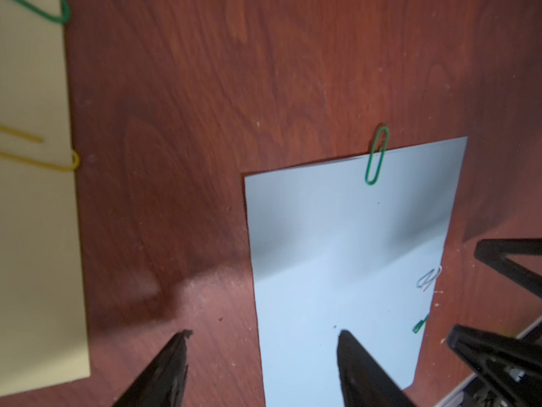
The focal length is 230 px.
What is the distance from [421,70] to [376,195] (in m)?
0.063

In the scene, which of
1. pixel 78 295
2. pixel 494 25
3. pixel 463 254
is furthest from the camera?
pixel 463 254

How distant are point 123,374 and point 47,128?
100mm

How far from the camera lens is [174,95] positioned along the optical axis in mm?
80

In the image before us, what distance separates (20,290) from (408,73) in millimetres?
185

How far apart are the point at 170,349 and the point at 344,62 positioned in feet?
0.420

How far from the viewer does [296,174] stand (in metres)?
0.108

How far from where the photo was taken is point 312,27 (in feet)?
0.307

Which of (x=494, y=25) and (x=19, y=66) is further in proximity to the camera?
(x=494, y=25)

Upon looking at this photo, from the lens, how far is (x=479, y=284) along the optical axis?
0.218m

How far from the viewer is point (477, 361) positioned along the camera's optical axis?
0.430 ft

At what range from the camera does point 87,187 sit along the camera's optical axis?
0.077 m

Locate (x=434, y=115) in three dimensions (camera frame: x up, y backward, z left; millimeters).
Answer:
(46, -134, -92)

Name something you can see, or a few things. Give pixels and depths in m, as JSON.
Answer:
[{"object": "yellow sheet", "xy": [6, 247], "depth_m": 0.072}]

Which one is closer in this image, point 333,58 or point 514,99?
point 333,58

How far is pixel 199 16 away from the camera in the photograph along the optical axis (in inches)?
3.04

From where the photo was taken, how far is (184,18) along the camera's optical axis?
76mm

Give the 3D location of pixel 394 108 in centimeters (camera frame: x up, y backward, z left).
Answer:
(4.6, -12.1, -6.4)
